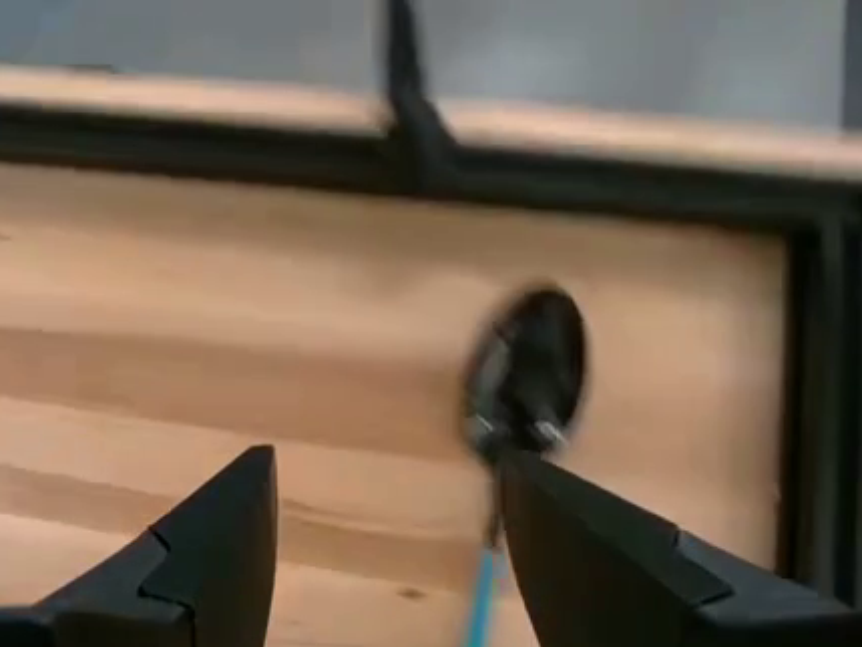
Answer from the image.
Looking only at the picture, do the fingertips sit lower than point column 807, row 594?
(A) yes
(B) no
B
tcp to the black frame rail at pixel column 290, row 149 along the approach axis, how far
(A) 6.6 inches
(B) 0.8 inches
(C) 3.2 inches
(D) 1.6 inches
A
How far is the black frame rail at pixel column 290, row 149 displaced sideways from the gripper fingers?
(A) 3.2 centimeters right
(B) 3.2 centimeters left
B
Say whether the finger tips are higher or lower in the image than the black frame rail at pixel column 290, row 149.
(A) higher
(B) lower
B
